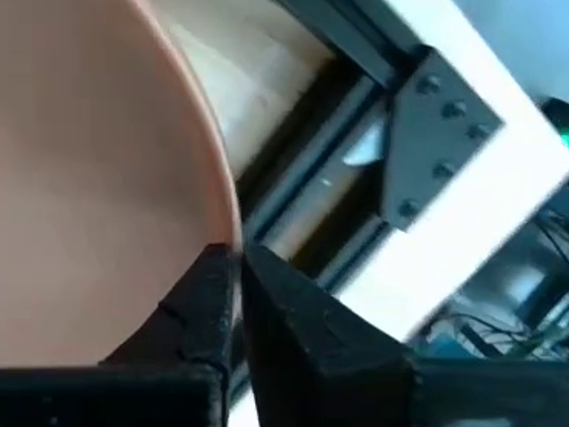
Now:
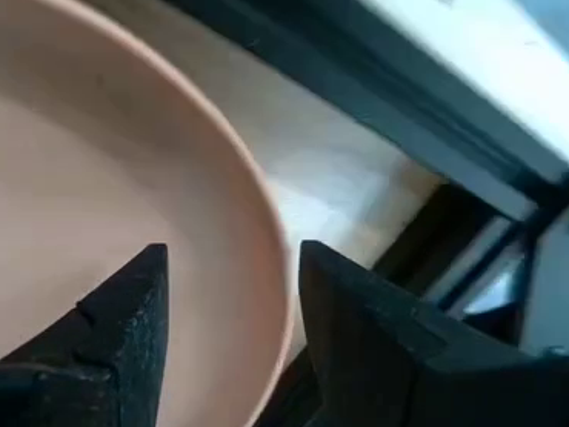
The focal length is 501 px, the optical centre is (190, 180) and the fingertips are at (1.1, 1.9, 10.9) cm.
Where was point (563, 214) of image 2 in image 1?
[412, 77]
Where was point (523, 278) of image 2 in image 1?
[386, 137]
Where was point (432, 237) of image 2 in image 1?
[319, 98]
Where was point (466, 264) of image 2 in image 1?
[342, 118]
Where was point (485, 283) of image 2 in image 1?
[358, 136]
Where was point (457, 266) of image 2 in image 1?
[335, 119]
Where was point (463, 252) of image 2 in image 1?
[339, 106]
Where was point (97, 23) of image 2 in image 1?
out of view
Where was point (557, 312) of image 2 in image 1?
[411, 170]
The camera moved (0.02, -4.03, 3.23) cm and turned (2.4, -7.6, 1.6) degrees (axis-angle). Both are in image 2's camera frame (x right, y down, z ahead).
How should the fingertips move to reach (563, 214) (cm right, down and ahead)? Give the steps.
In image 1: (412, 77)
Lens distortion: small
With the camera's turn undone = (412, 77) rotated by (-2.4, 7.6, -1.6) degrees = (492, 85)
Shift in y = 85 - 214 = -129 px
Pixels from centre = 85 - 180 = -95 px
Depth = (focal length · move down - pixels from centre · move ahead) / shift = (501 · (-4.03) - (-95) · 3.23) / (-129) = (-2019.03 - (-306.85)) / (-129) = -1712.18 / (-129) = 13.3 cm
Right of the camera = (x - centre x) · depth / focal length = (563 - 190) · 13.3 / 501 = 9.9 cm
Down from the camera = (y - centre y) · depth / focal length = (214 - 180) · 13.3 / 501 = 0.9 cm
Offset = (right, down, depth) - fingertips = (9.9, 0.9, 13.3) - (1.1, 1.9, 10.9) = (8.8, -1.0, 2.4) cm
Between the fingers? no
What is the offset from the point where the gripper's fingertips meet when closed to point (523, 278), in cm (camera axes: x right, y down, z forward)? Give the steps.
In image 1: (386, 137)
Lens distortion: small
With the camera's turn undone = (386, 137) rotated by (-2.4, 7.6, -1.6) degrees = (465, 149)
Shift in y = 149 - 278 = -129 px
Pixels from centre = 149 - 180 = -31 px
Depth = (focal length · move down - pixels from centre · move ahead) / shift = (501 · (-4.03) - (-31) · 3.23) / (-129) = (-2019.03 - (-100.13)) / (-129) = -1918.9 / (-129) = 14.9 cm
Right of the camera = (x - centre x) · depth / focal length = (523 - 190) · 14.9 / 501 = 9.9 cm
Down from the camera = (y - centre y) · depth / focal length = (278 - 180) · 14.9 / 501 = 2.9 cm
Offset = (right, down, depth) - fingertips = (9.9, 2.9, 14.9) - (1.1, 1.9, 10.9) = (8.8, 1.0, 4.0) cm
Between the fingers? no
